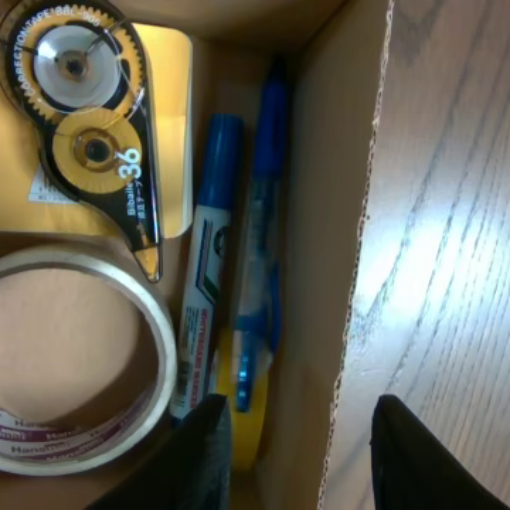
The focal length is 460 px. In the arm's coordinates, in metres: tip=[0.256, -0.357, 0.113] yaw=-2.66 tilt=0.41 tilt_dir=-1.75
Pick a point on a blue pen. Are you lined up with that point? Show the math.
Blue pen: pixel (258, 320)
Spot straight below the gripper: (232, 302)
Error right in the image ≈ 0.009 m
Error up in the image ≈ -0.006 m
Image right, in the arm's axes = (cos(yaw), sin(yaw)) = (cos(-2.66), sin(-2.66)) = (-0.886, -0.463)
Image up, in the arm's axes = (-sin(yaw), cos(yaw)) = (0.463, -0.886)
Move = error right × image right + error up × image up = 0.009 × (-0.886, -0.463) + (-0.006) × (0.463, -0.886) = (-0.011, 0.001) m
Goal = tip + move = (0.256, -0.357) + (-0.011, 0.001) = (0.245, -0.356) m
Length of the move = √((-0.011)² + 0.001²) = 0.011 m
Lined up (within 0.02 m)? 0.011 < 0.02, so yes
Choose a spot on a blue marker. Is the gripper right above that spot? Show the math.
Blue marker: pixel (224, 146)
Spot straight below the gripper: (232, 302)
Error right in the image ≈ -0.002 m
Error up in the image ≈ 0.064 m
Image right, in the arm's axes = (cos(yaw), sin(yaw)) = (cos(-2.66), sin(-2.66)) = (-0.886, -0.463)
Image up, in the arm's axes = (-sin(yaw), cos(yaw)) = (0.463, -0.886)
Move = error right × image right + error up × image up = -0.002 × (-0.886, -0.463) + 0.064 × (0.463, -0.886) = (0.031, -0.056) m
Goal = tip + move = (0.256, -0.357) + (0.031, -0.056) = (0.287, -0.413) m
Length of the move = √(0.031² + (-0.056)²) = 0.064 m
Lined up (within 0.02 m)? 0.064 ≥ 0.02, so no
